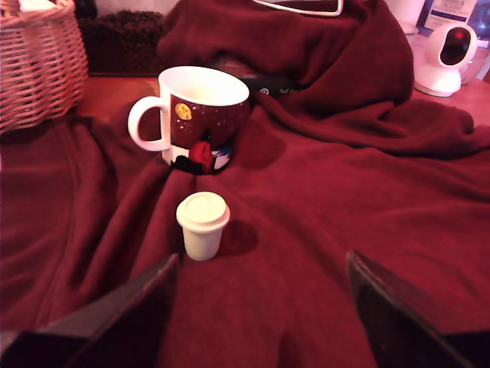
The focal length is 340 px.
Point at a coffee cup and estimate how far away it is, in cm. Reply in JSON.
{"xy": [201, 137], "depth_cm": 30.9}
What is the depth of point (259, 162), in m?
0.365
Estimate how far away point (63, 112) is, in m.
0.386
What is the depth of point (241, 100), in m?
0.308
